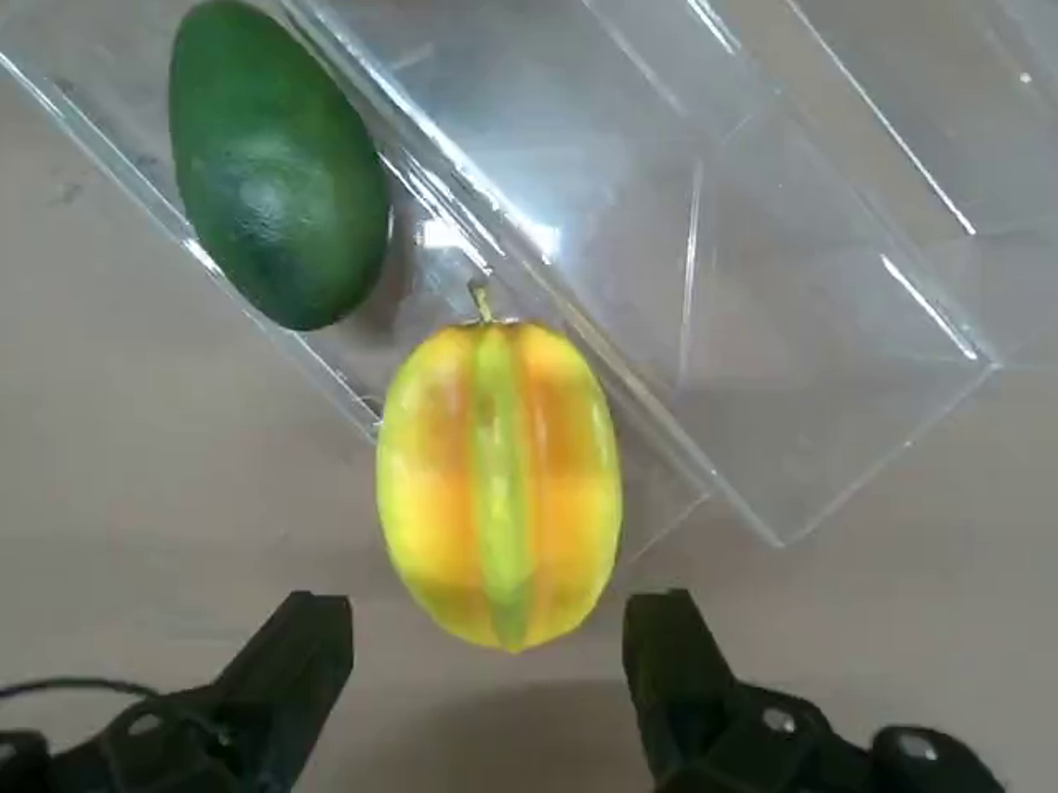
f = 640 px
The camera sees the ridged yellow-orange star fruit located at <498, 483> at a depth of 0.170m.
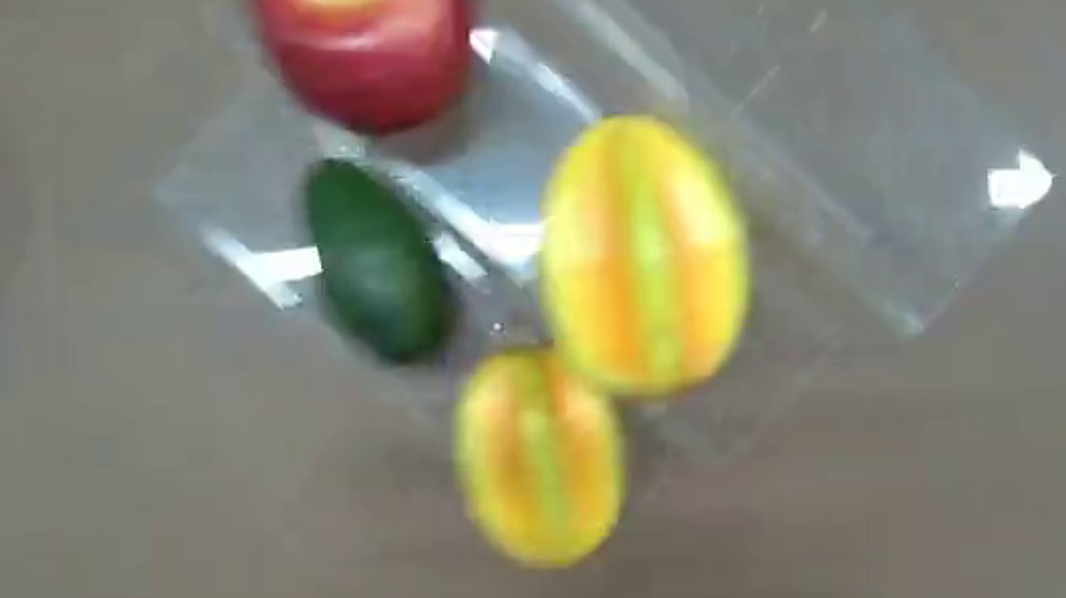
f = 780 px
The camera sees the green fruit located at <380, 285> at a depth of 0.330m.
